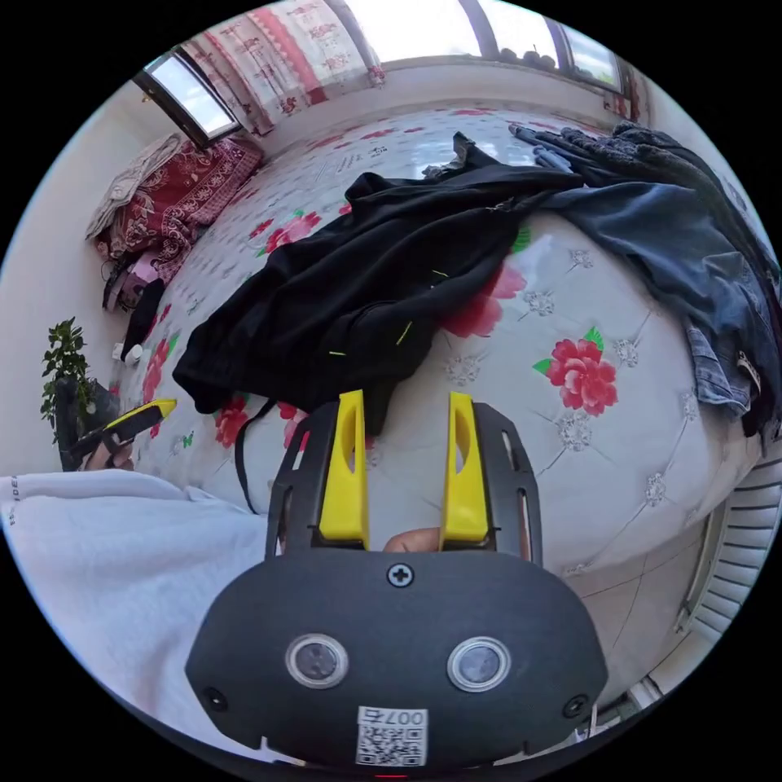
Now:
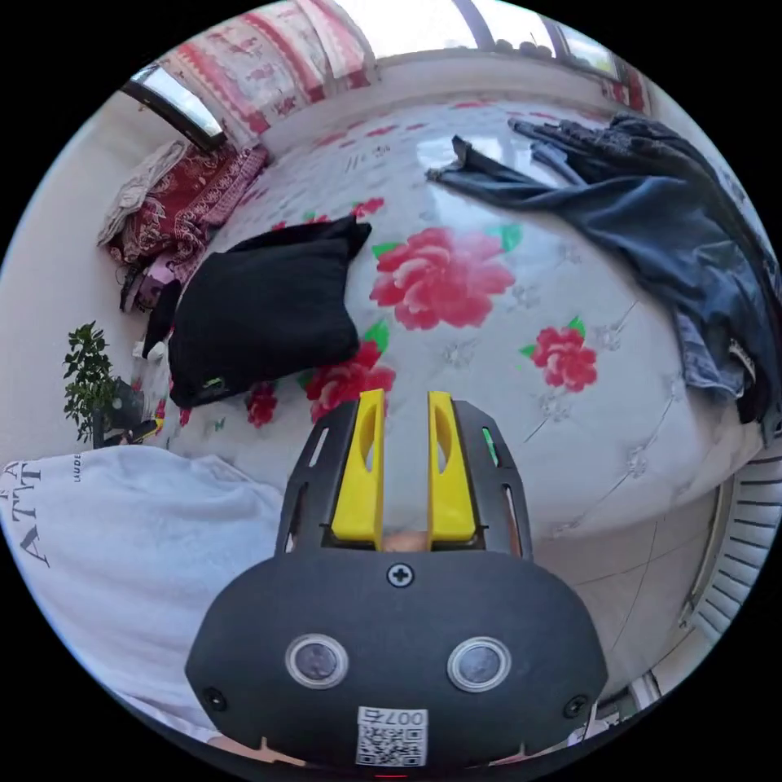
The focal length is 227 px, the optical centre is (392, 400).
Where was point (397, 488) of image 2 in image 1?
[387, 529]
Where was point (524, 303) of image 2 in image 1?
[537, 310]
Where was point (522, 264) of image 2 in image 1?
[532, 267]
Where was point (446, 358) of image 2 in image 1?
[448, 373]
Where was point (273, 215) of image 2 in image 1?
[261, 213]
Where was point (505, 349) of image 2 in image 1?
[517, 364]
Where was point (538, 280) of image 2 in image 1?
[550, 286]
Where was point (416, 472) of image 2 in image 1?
[411, 511]
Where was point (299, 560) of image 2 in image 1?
on the gripper
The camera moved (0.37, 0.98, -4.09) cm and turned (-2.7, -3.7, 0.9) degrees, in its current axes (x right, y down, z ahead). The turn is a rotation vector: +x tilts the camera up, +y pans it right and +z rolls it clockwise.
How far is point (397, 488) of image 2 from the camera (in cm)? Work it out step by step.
Match in image 1: (387, 529)
Lens distortion: too large to triangulate
Estimated depth ≈ 20.8 cm
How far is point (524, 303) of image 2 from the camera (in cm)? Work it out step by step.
Match in image 1: (537, 310)
Lens distortion: too large to triangulate
Estimated depth ≈ 20.4 cm
